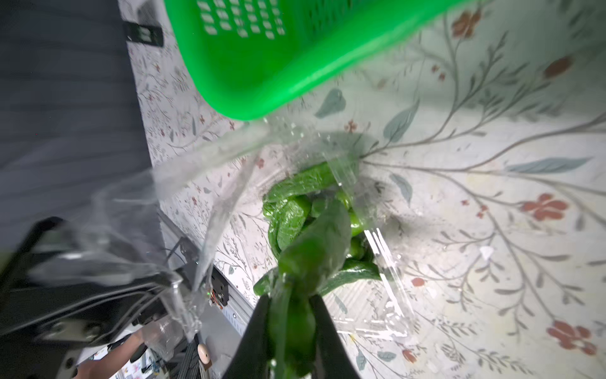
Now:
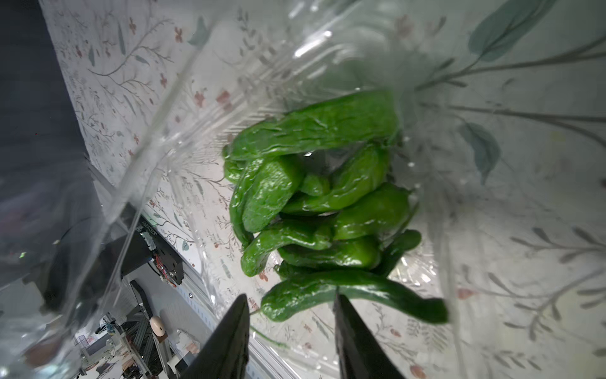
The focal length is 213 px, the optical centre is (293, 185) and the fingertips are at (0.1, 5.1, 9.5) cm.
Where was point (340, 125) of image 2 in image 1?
[323, 177]
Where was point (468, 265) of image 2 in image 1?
[416, 260]
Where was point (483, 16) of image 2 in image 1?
[386, 122]
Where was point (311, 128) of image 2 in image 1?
[308, 180]
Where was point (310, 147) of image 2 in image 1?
[309, 190]
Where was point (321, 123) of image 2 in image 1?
[313, 177]
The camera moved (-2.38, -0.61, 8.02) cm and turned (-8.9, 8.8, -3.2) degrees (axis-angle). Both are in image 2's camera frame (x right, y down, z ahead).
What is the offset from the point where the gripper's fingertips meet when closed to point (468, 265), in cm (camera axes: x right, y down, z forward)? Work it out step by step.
In image 1: (416, 260)
Lens distortion: small
Without the rotation = (416, 260) rotated by (8.9, -8.8, 3.2) degrees = (369, 226)
Shift in x = 369 - 468 = -99 px
Pixels from centre = 369 - 293 = 76 px
Depth = (focal length * move right - pixels from centre * move ahead) / shift = (213 * (-2.38) - 76 * 8.02) / (-99) = (-506.94 - 609.52) / (-99) = -1116.46 / (-99) = 11.3 cm
Right of the camera: about 9.3 cm
Down from the camera: about 4.0 cm
Offset = (right, down, depth) - fingertips = (9.3, 4.0, 11.3) - (0.1, 5.1, 9.5) = (9.2, -1.1, 1.8) cm
Between the fingers? no
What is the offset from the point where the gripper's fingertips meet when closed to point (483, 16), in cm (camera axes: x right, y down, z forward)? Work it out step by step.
In image 1: (386, 122)
Lens distortion: small
Without the rotation = (386, 122) rotated by (8.9, -8.8, 3.2) degrees = (357, 93)
Shift in x = 357 - 483 = -126 px
Pixels from centre = 357 - 293 = 64 px
Depth = (focal length * move right - pixels from centre * move ahead) / shift = (213 * (-2.38) - 64 * 8.02) / (-126) = (-506.94 - 513.28) / (-126) = -1020.22 / (-126) = 8.1 cm
Right of the camera: about 7.3 cm
Down from the camera: about -6.0 cm
Offset = (right, down, depth) - fingertips = (7.3, -6.0, 8.1) - (0.1, 5.1, 9.5) = (7.2, -11.1, -1.4) cm
Between the fingers? no
